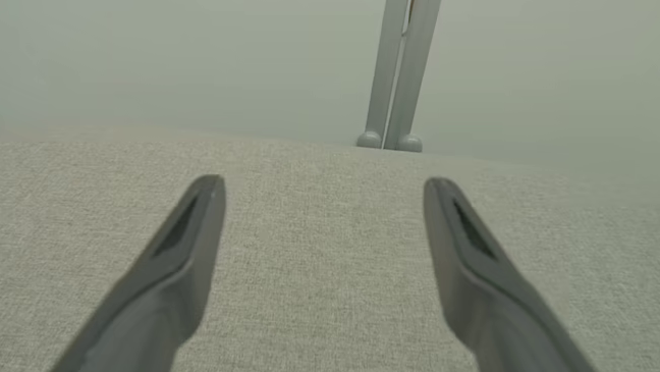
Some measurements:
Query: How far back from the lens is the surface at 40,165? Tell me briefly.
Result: Roughly 385 millimetres.
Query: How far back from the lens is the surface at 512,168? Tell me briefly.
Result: Roughly 479 millimetres.
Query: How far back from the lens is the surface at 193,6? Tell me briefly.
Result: Roughly 706 millimetres.
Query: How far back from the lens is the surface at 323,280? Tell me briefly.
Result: Roughly 303 millimetres.
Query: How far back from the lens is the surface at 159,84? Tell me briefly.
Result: Roughly 764 millimetres.
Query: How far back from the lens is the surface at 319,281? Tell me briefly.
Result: Roughly 301 millimetres.
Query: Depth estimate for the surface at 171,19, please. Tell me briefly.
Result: Approximately 715 millimetres.
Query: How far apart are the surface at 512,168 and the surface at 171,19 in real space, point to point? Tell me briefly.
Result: The distance is about 524 millimetres.
